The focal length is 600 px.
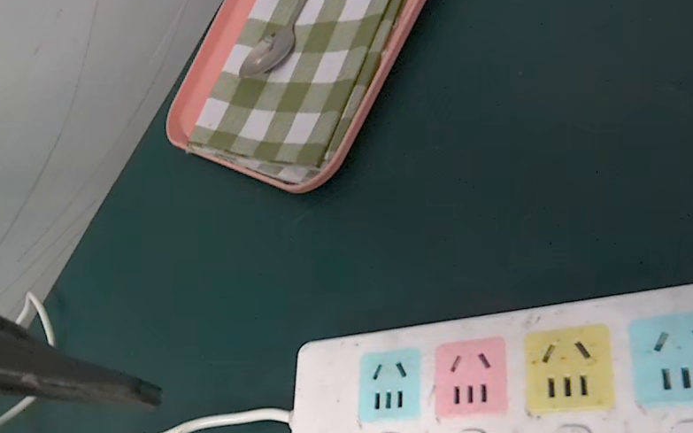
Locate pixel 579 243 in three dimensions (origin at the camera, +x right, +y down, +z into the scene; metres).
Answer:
(0.114, 0.016, 0.318)

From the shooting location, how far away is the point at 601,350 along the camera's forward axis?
25.9cm

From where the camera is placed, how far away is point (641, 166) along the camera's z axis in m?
0.321

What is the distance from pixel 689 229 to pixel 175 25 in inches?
20.72

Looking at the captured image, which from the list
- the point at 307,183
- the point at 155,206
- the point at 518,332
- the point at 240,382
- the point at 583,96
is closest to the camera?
the point at 518,332

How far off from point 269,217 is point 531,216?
0.190m

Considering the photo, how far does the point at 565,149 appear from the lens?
0.347 m

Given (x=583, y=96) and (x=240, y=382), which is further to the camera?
(x=240, y=382)

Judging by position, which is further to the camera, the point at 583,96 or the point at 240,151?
the point at 240,151

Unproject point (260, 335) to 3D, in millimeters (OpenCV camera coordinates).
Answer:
(-60, 77, 400)

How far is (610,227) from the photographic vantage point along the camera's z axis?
0.314 m

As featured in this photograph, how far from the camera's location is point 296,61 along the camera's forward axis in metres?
0.495

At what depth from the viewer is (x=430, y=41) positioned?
43.9cm

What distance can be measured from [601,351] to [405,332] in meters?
0.091

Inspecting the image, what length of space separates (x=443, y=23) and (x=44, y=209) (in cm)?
43.7

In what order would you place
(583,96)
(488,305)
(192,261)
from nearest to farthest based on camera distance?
(488,305)
(583,96)
(192,261)

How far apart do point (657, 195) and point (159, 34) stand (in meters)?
0.506

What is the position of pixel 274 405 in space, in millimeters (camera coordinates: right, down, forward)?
(-46, 112, 363)

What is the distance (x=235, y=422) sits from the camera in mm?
367

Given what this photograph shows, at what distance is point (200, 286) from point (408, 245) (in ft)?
0.580

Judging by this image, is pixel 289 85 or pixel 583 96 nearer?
pixel 583 96

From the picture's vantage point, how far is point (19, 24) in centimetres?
55.1

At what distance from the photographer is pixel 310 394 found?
1.051ft
